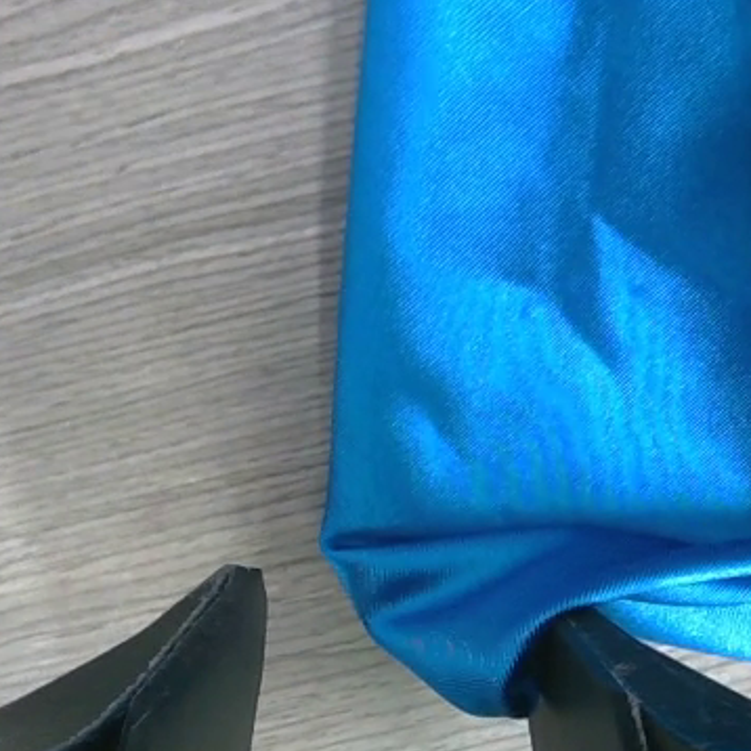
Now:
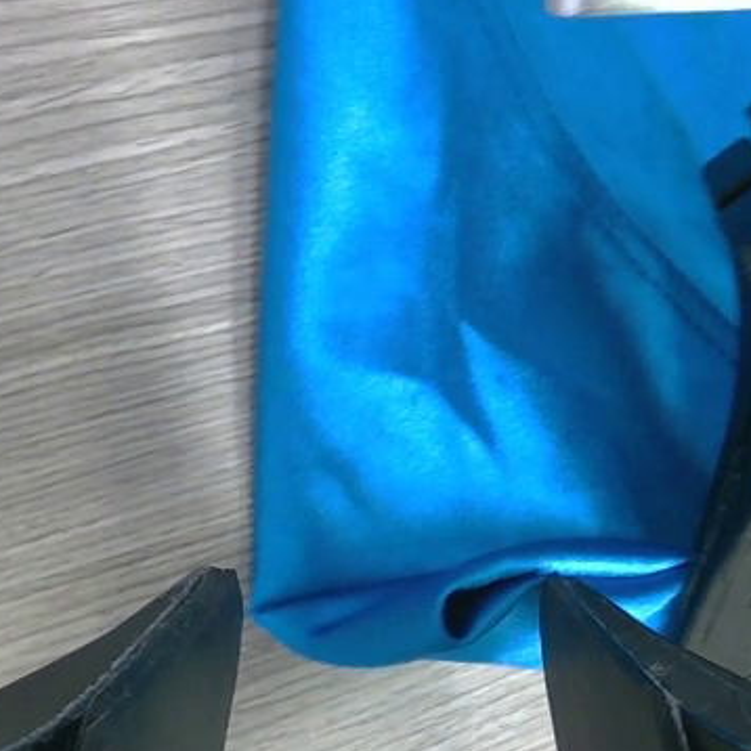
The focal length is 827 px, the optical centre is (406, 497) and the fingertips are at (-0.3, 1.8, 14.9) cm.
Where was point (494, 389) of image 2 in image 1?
[629, 302]
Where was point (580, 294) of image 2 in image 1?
out of view
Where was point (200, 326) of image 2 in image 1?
[294, 229]
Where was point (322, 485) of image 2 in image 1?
[404, 411]
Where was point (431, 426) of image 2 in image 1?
[542, 346]
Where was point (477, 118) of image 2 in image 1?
out of view
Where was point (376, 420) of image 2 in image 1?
[474, 337]
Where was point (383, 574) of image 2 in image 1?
[469, 520]
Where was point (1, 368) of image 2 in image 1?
[84, 273]
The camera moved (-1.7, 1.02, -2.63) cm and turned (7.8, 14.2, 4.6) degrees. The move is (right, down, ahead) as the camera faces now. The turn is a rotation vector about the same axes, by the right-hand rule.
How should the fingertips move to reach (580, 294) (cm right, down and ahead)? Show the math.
Same point in image 1: out of view, so can't triangulate
Depth ≈ 19.5 cm
Right of the camera = (x - centre x) * depth / focal length = (580 - 406) * 19.5 / 827 = 4.1 cm
Down from the camera = (y - centre y) * depth / focal length = (294 - 497) * 19.5 / 827 = -4.8 cm
Offset = (right, down, depth) - fingertips = (4.1, -4.8, 19.5) - (-0.3, 1.8, 14.9) = (4.4, -6.6, 4.6) cm
Would the fingertips close on that exact spot? no
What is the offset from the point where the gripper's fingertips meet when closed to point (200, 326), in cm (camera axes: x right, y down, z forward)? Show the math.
Same point in image 1: (294, 229)
Lens distortion: small
With the camera's turn undone = (294, 229) rotated by (-7.8, -14.2, -4.6) degrees = (63, 354)
Parallax in x = 63 - 200 = -137 px
Pixels from centre = 63 - 406 = -343 px
Depth = (focal length * move right - pixels from centre * move ahead) / parallax = (827 * (-1.7) - (-343) * (-2.63)) / (-137) = (-1405.9 - 902.09) / (-137) = -2307.99 / (-137) = 16.8 cm
Right of the camera = (x - centre x) * depth / focal length = (200 - 406) * 16.8 / 827 = -4.2 cm
Down from the camera = (y - centre y) * depth / focal length = (326 - 497) * 16.8 / 827 = -3.5 cm
Offset = (right, down, depth) - fingertips = (-4.2, -3.5, 16.8) - (-0.3, 1.8, 14.9) = (-3.9, -5.3, 1.9) cm
Would the fingertips close on that exact spot? no
